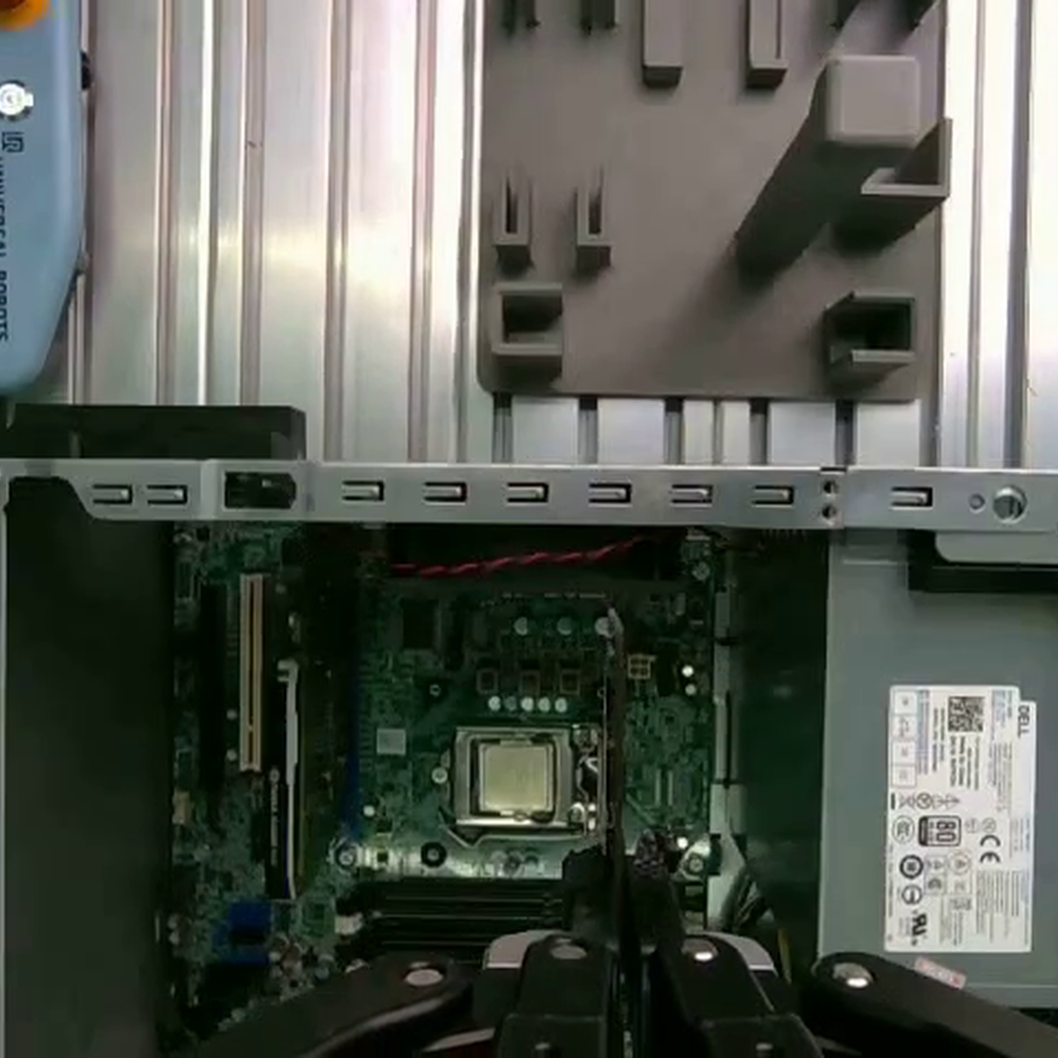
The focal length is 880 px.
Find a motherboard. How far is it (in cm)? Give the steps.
Location: (393, 710)
Opposite edges: (175, 780), (711, 791)
Apparent size = √((711 - 175)² + (791 - 780)²) = 536 px
Physical size ≈ 24.1 cm
Depth = focal length × physical size / apparent size = 880 × 24.1 / 536 = 39.6 cm
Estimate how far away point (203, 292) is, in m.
0.405
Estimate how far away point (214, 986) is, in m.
0.387
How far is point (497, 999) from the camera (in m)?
0.107
